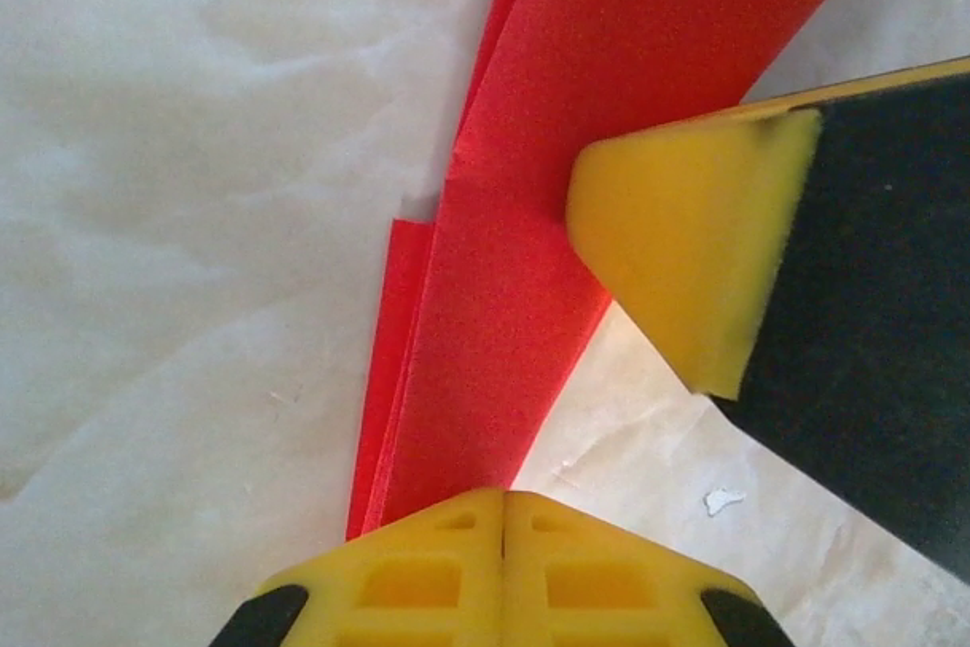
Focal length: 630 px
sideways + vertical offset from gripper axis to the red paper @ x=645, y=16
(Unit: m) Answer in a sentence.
The sideways and vertical offset from the gripper's axis to the red paper @ x=645, y=16 is 0.022m to the right and 0.068m up.

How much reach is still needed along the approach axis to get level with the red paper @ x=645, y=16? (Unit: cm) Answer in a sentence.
The axial distance from the jaws to the red paper @ x=645, y=16 is 3.8cm.

